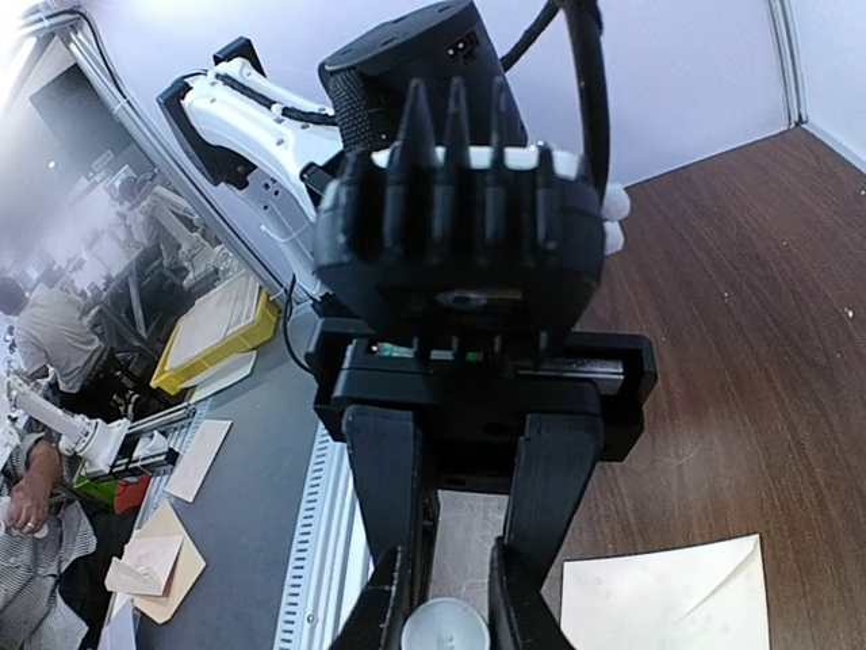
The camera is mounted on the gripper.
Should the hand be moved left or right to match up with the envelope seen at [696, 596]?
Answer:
Right!
